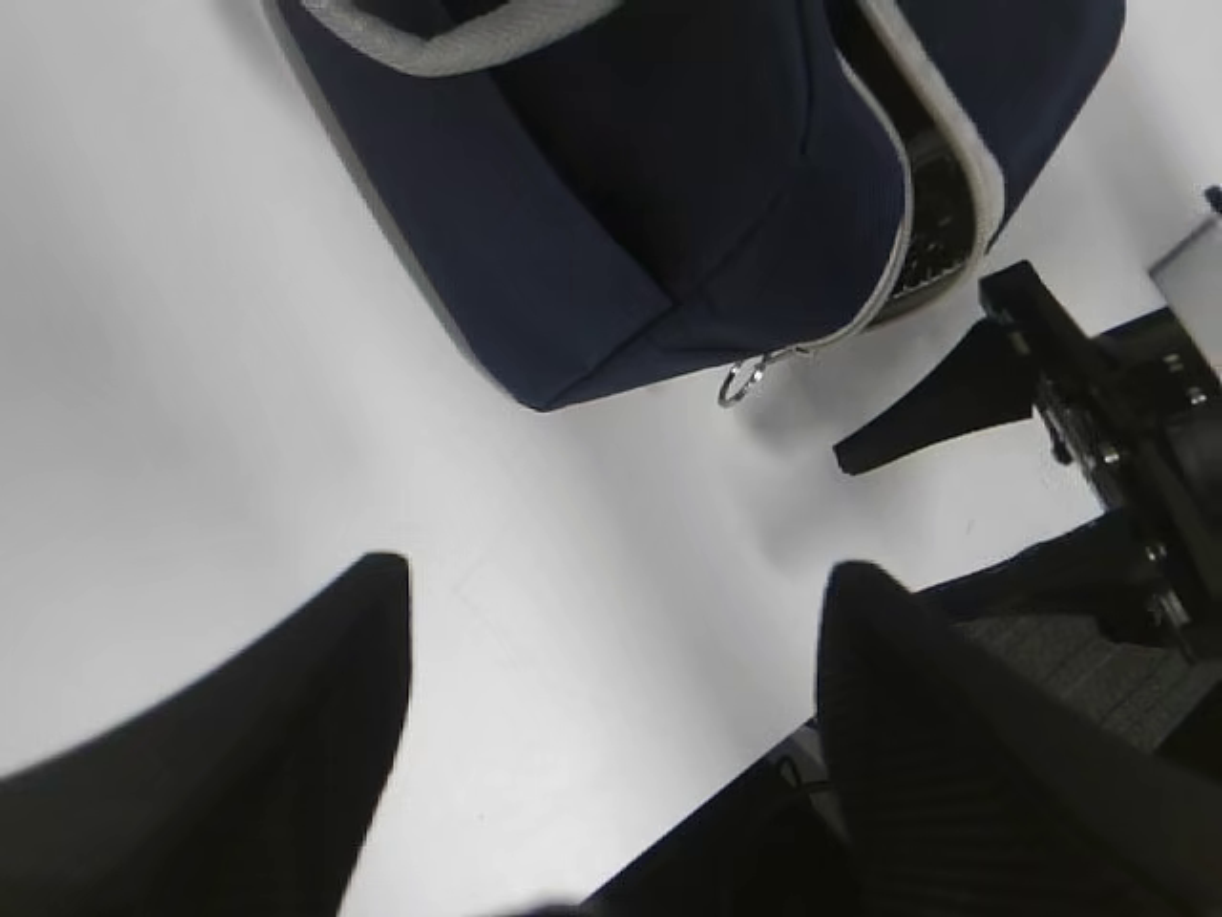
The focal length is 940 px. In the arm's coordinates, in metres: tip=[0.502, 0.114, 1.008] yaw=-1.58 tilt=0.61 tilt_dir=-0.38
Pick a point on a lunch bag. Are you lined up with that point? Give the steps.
Lunch bag: pixel (631, 193)
Going straight down, the gripper lands at: (466, 644)
Gap right in the image ≈ 0.025 m
Gap up in the image ≈ 0.116 m
Image right, in the arm's axes = (cos(yaw), sin(yaw)) = (cos(-1.58), sin(-1.58)) = (-0.009, -1.000)
Image up, in the arm's axes = (-sin(yaw), cos(yaw)) = (1.000, -0.009)
Move = gap right × image right + gap up × image up = 0.025 × (-0.009, -1.000) + 0.116 × (1.000, -0.009) = (0.116, -0.026) m
Target = tip + move = (0.502, 0.114) + (0.116, -0.026) = (0.618, 0.088) m
Distance to move = √(0.116² + (-0.026)²) = 0.119 m
Lined up (within 0.02 m)? 0.119 ≥ 0.02, so no
